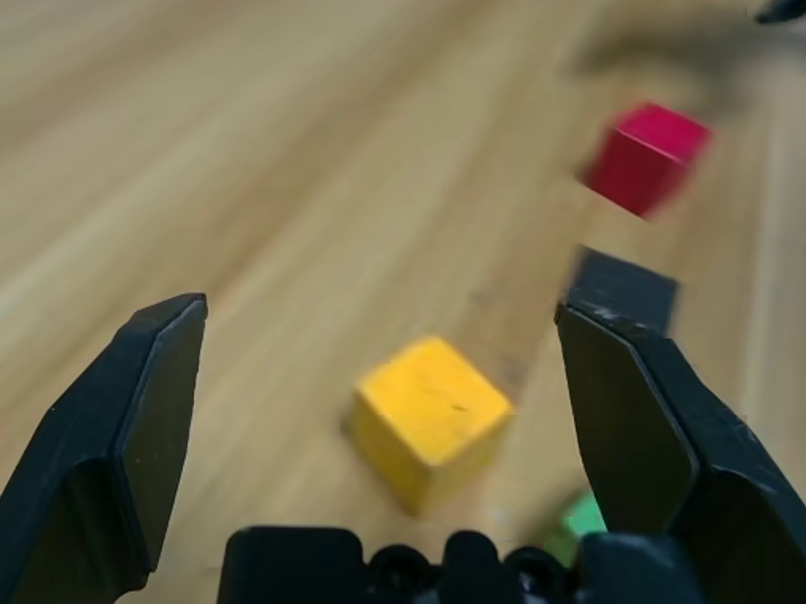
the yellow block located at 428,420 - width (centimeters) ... 5
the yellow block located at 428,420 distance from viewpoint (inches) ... 8
